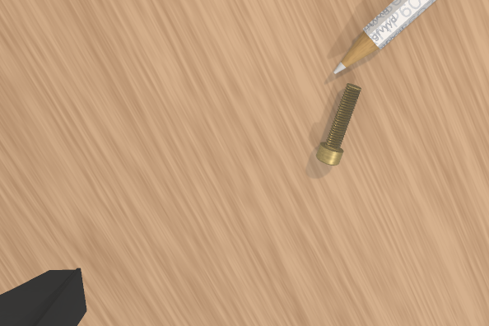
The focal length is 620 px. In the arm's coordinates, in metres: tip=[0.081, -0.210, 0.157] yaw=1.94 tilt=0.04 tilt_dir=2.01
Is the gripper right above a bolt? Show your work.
Bolt: at (339, 128)
Going straight down, the gripper lands at: (321, 158)
Gap right in the picture ≈ 0.006 m
Gap up in the picture ≈ 0.012 m
Picture right, in the arm's axes = (cos(yaw), sin(yaw)) = (cos(1.94), sin(1.94)) = (-0.361, 0.933)
Picture up, in the arm's axes = (-sin(yaw), cos(yaw)) = (-0.933, -0.361)
Move = gap right × picture right + gap up × picture up = 0.006 × (-0.361, 0.933) + 0.012 × (-0.933, -0.361) = (-0.013, 0.001) m
New position = tip + move = (0.081, -0.210) + (-0.013, 0.001) = (0.068, -0.209) m
Distance to move = √((-0.013)² + 0.001²) = 0.013 m
Lined up (within 0.02 m)? 0.013 < 0.02, so yes
